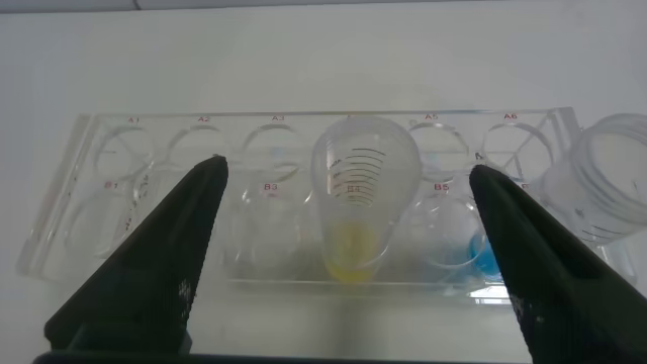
At what distance from the camera does point 344,324 appear? Answer in inches. Just the number. Answer: 7.1
What's the distance from my viewpoint to point 137,49? Answer in inches. Just the number. Answer: 11.2
Give an estimate of the distance between point 16,88 and point 344,324. Answer in inches. Just the number. Answer: 12.7
What distance is point 16,88 from the camera at? Answer in inches. Just the number. Answer: 10.7
how far is it point 137,49 to point 339,71
Answer in inches. Just the number. Answer: 7.0
Can you tell if point 590,163 is closer to the camera than point 202,89? Return a boolean. Answer: true
Let me know the depth of point 339,71. Answer in inches. Just the number. Answer: 10.4
